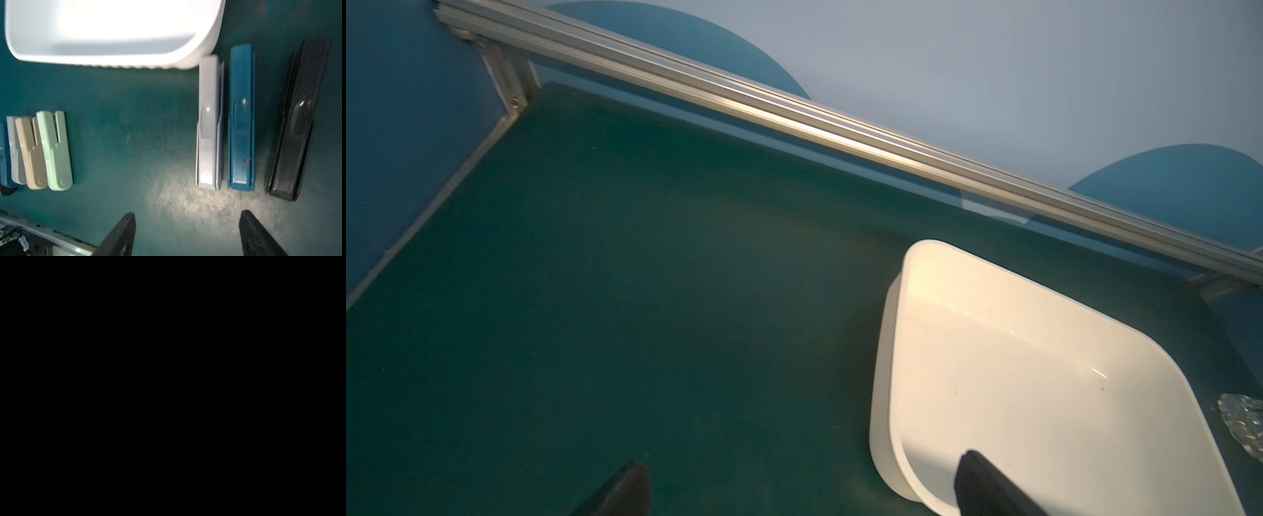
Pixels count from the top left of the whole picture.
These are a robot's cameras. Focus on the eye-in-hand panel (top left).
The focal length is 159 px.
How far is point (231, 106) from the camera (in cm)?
16.2
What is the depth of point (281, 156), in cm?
14.9
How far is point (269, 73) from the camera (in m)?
0.179
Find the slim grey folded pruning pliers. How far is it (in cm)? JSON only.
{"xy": [209, 122], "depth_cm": 17.9}
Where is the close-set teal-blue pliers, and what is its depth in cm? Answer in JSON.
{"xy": [241, 117], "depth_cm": 15.8}
